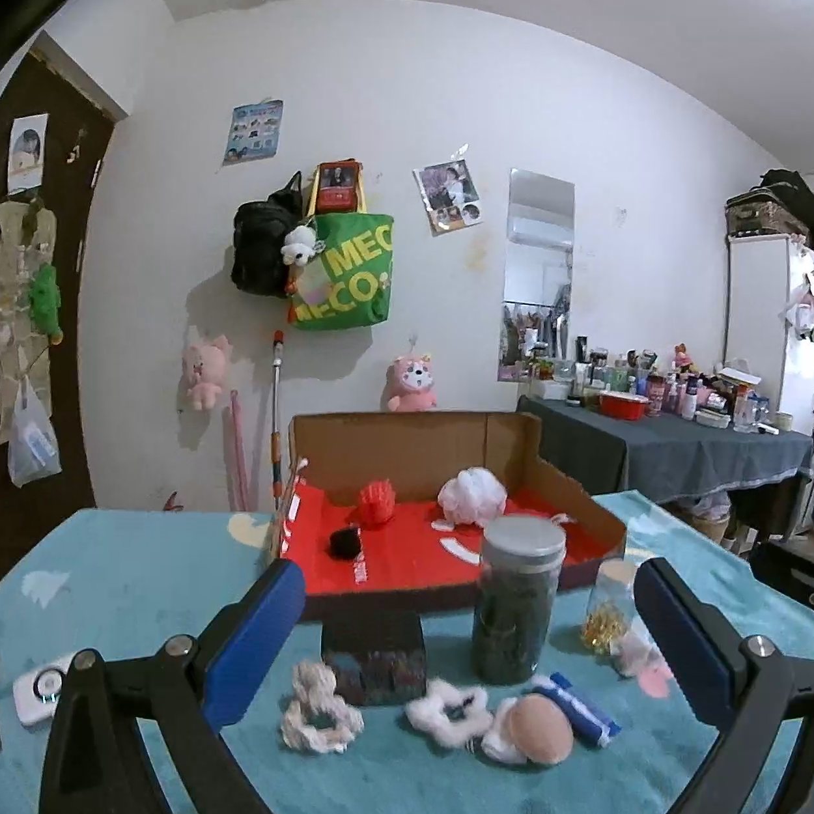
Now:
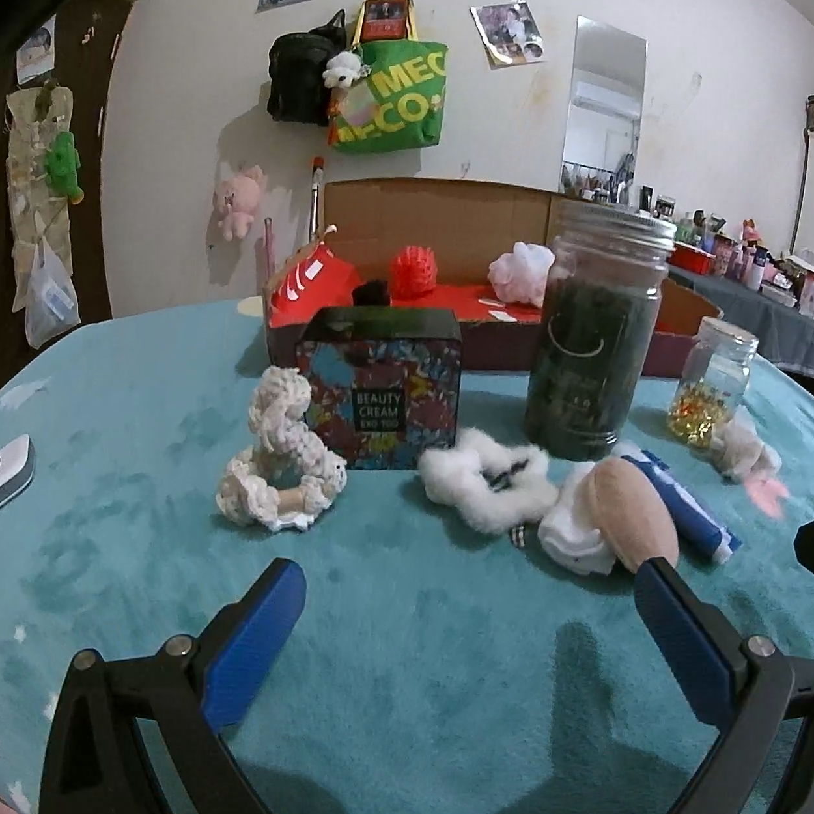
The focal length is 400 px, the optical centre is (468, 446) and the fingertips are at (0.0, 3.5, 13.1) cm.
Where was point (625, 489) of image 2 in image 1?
[531, 721]
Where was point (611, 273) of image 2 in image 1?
[521, 578]
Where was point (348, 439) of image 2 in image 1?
[357, 693]
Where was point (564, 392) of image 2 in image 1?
[493, 650]
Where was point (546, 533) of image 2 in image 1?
[485, 746]
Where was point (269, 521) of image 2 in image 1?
[322, 751]
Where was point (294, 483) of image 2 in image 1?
[330, 726]
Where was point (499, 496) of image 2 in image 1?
[457, 726]
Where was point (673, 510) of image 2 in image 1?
[571, 717]
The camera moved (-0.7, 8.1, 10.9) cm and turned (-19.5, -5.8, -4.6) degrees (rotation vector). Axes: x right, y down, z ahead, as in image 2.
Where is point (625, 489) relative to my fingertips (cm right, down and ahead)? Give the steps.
In image 1: (531, 721)
Lens distortion: large, but it mostly cancels out here
With the camera's turn undone = (531, 721) rotated by (19.5, 5.8, 4.6) degrees = (546, 561)
Disparity in x = 546 - 625 = -79 px
Pixels from centre = 546 - 468 = 78 px
Depth = (focal length * move right - pixels from centre * move ahead) / disparity = (400 * (-0.7) - 78 * 10.9) / (-79) = (-280 - 850.2) / (-79) = -1130.2 / (-79) = 14.3 cm
Right of the camera: about 5.9 cm
Down from the camera: about 1.6 cm
From the fingertips = (right, down, depth) - fingertips = (5.9, 1.6, 14.3) - (0.0, 3.5, 13.1) = (5.9, -1.9, 1.2) cm
Between the fingers? no
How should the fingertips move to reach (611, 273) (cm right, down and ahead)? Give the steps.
In image 1: (521, 578)
Lens distortion: too large to triangulate
Estimated depth: about 15.1 cm
Right of the camera: about 6.1 cm
Down from the camera: about -7.4 cm
From the fingertips = (right, down, depth) - fingertips = (6.1, -7.4, 15.1) - (0.0, 3.5, 13.1) = (6.1, -10.9, 2.0) cm
Between the fingers? no
